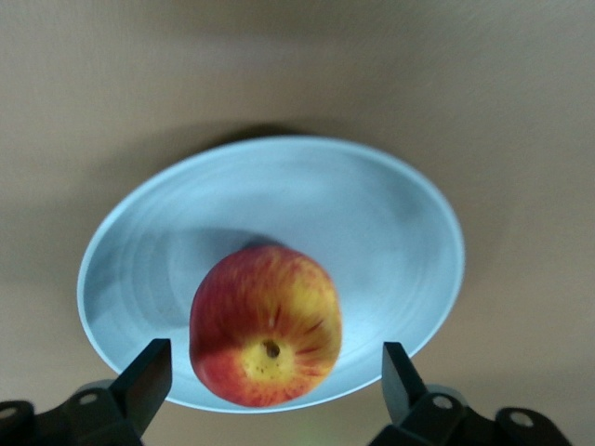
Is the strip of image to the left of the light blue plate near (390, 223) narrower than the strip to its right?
No
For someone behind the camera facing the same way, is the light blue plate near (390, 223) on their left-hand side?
No
